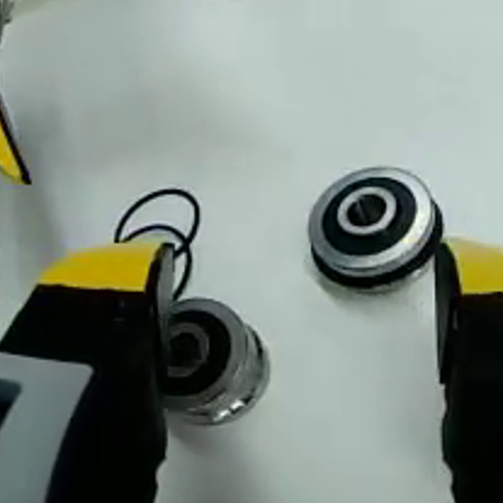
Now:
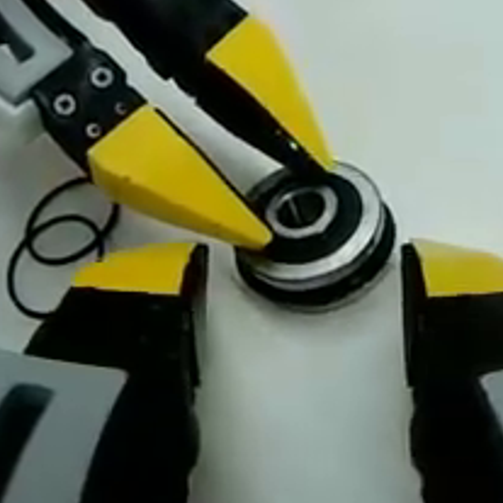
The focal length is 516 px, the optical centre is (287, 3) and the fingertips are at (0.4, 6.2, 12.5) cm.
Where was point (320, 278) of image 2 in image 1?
[385, 266]
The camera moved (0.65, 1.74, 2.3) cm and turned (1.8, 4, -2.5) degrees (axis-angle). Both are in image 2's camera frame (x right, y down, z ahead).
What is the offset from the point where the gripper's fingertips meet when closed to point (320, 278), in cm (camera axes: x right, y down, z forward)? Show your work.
Same point in image 1: (385, 266)
Lens distortion: too large to triangulate
Estimated depth ~ 11.2 cm
Right of the camera ~ 0.8 cm
Down from the camera ~ 6.7 cm
From the fingertips = (right, down, depth) - fingertips = (0.8, 6.7, 11.2) - (0.4, 6.2, 12.5) = (0.4, 0.5, -1.3) cm
Between the fingers? yes
